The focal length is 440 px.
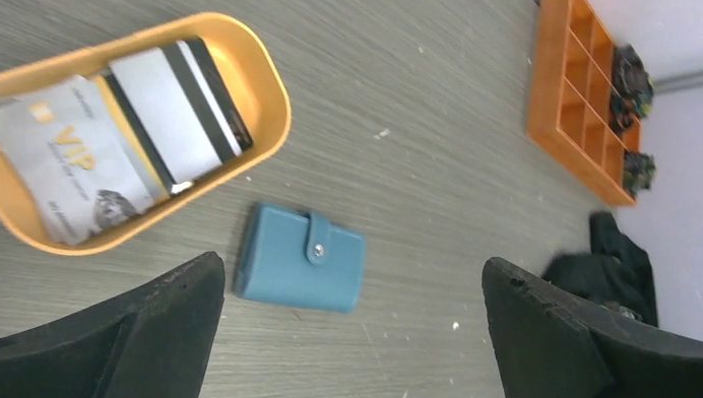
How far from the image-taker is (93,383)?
0.074 meters

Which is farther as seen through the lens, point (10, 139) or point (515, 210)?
point (515, 210)

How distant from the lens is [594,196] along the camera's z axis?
793 millimetres

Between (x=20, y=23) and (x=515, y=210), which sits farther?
(x=515, y=210)

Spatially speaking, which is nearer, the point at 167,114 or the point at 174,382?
the point at 174,382

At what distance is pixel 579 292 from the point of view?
660mm

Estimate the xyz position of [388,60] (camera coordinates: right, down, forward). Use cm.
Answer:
(3.9, -14.4, 45.6)

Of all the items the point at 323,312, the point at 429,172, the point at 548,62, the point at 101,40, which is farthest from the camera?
the point at 548,62

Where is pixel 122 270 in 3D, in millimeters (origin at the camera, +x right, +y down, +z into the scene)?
(-149, 47, 285)

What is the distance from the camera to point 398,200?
1.496ft

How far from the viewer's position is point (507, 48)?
61.5cm

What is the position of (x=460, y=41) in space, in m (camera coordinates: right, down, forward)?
(0.135, -0.195, 0.541)

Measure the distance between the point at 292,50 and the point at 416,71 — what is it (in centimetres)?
16.2

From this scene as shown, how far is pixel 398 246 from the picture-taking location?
0.453m

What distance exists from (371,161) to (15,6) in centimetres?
28.8

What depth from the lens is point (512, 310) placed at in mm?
112

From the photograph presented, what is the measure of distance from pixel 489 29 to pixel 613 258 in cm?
46.2

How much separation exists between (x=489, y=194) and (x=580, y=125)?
0.247m

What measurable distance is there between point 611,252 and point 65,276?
0.822 m

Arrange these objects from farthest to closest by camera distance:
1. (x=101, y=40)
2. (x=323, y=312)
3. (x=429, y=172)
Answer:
(x=429, y=172), (x=323, y=312), (x=101, y=40)

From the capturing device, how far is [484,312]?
1.801 ft

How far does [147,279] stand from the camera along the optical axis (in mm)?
295

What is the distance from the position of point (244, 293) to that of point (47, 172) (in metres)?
0.146
